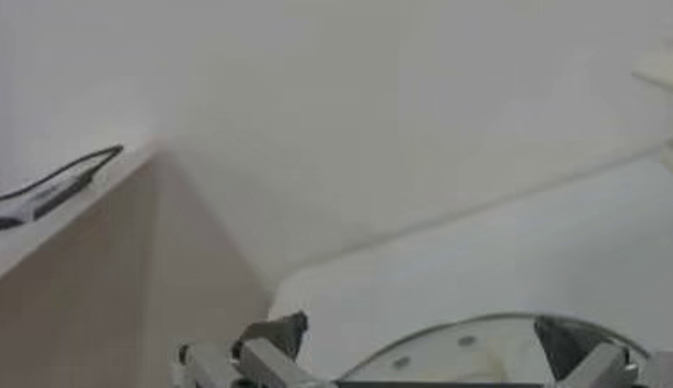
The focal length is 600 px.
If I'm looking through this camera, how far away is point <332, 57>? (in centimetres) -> 64.7 cm
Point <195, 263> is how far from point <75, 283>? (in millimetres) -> 155 mm
